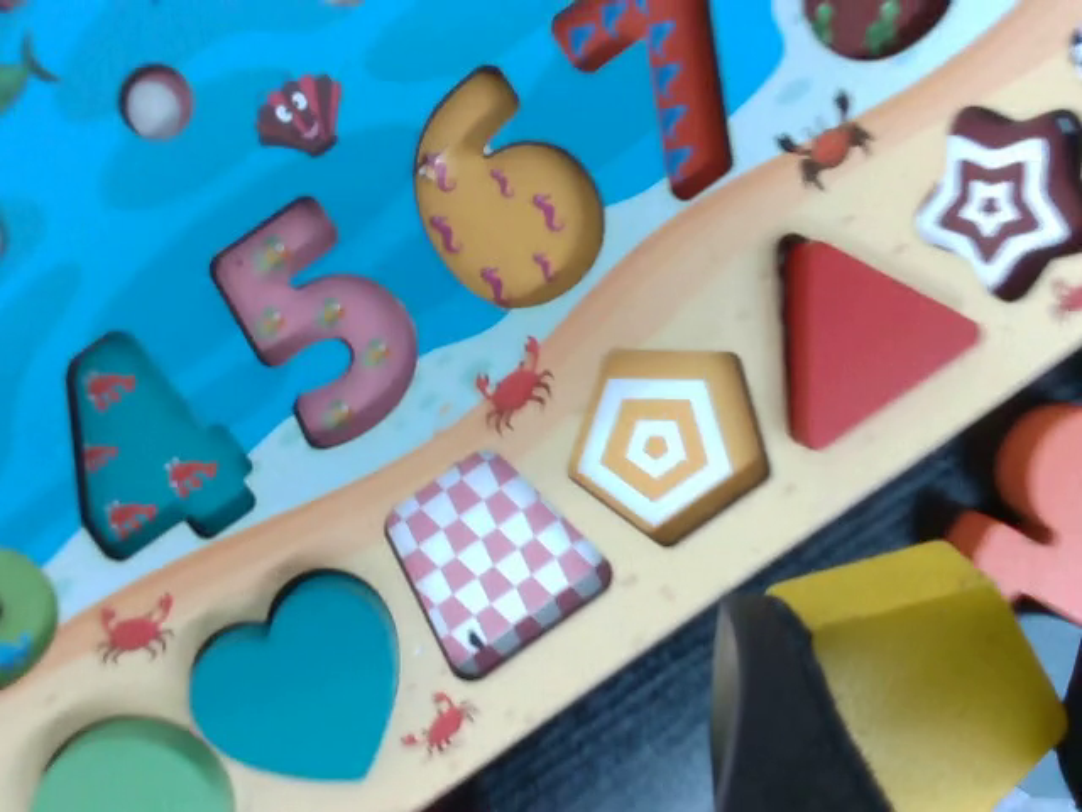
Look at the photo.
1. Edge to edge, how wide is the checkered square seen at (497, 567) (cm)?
2.9 cm wide.
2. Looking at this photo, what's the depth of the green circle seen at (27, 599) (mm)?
The green circle seen at (27, 599) sits about 181 mm away.
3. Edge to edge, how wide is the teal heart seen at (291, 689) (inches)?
I'd say 1.3 in.
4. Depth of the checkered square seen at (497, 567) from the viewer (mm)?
Maybe 189 mm.
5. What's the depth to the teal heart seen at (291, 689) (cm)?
Around 17.8 cm.
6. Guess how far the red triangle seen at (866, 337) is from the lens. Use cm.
Looks like 17.9 cm.
